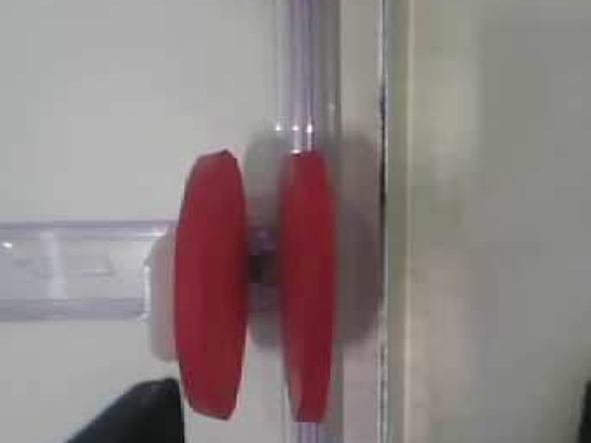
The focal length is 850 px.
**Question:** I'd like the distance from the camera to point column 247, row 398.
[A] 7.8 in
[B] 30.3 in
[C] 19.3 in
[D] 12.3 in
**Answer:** D

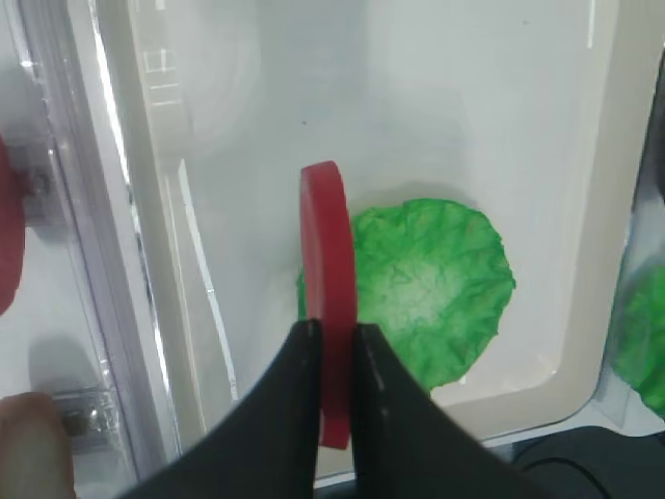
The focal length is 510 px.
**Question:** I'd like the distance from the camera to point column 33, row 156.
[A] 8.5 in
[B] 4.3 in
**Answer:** A

